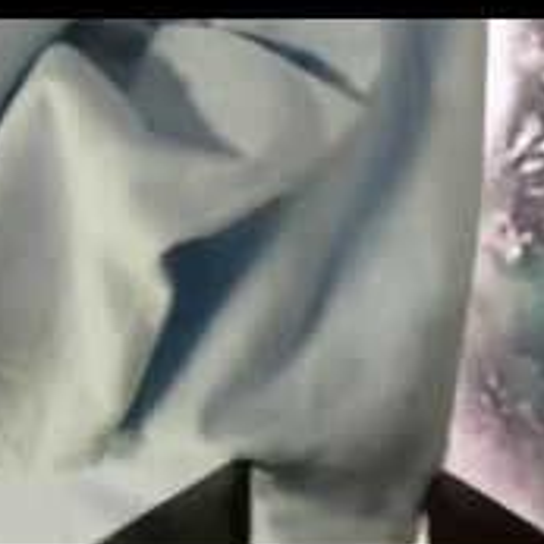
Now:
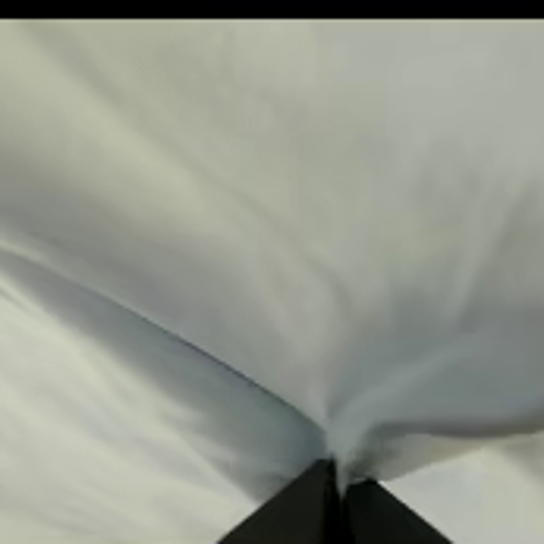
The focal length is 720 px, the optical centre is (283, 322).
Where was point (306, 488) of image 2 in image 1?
on the gripper
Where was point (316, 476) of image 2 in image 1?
on the gripper
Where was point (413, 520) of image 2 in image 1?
on the gripper
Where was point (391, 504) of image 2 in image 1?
on the gripper
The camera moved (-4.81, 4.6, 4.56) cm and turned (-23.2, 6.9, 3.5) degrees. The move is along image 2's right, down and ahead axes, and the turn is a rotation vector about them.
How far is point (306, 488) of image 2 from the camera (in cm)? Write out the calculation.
Match in image 1: it moves with the camera, so can't triangulate
Depth by eye ≈ 14.3 cm
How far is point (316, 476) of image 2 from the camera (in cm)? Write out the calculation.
Match in image 1: it moves with the camera, so can't triangulate
Depth by eye ≈ 15.2 cm
